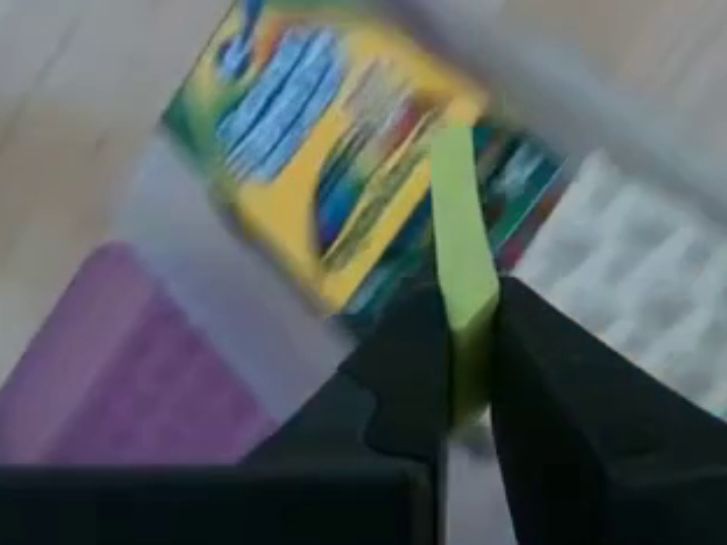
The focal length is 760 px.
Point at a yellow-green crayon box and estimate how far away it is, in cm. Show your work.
Location: (313, 101)
Edges: (241, 218), (388, 19)
Span in pixels = sqrt((388 - 241)^2 + (218 - 19)^2) = 247 px
Real span ≈ 7.5 cm
Distance = focal length * real span / span in pixels = 760 * 7.5 / 247 = 23.1 cm
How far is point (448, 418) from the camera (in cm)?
7.3
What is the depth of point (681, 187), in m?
0.225
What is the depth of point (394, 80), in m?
0.217
